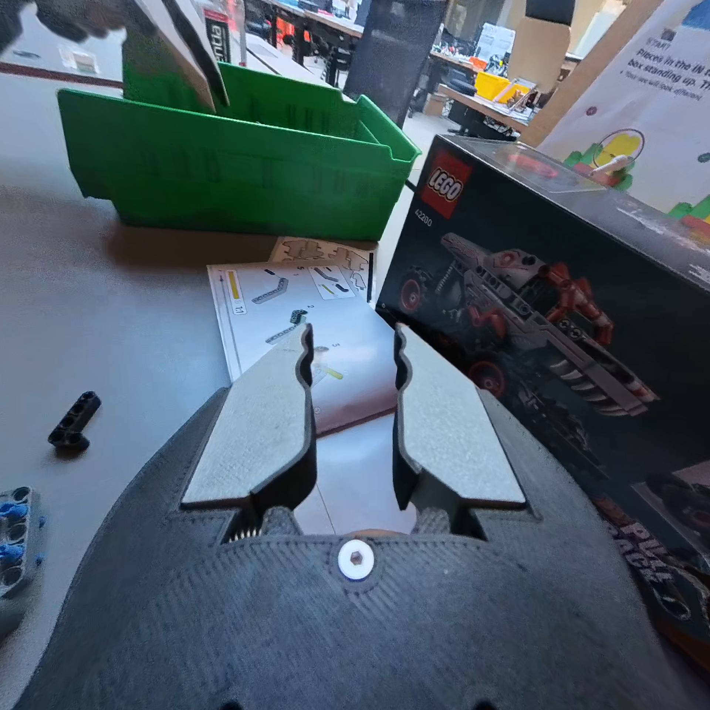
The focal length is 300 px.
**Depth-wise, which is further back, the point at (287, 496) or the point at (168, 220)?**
The point at (168, 220) sits farther back.

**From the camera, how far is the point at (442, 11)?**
It's roughly 106.0cm from the lens.

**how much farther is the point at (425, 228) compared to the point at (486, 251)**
3.2cm behind.

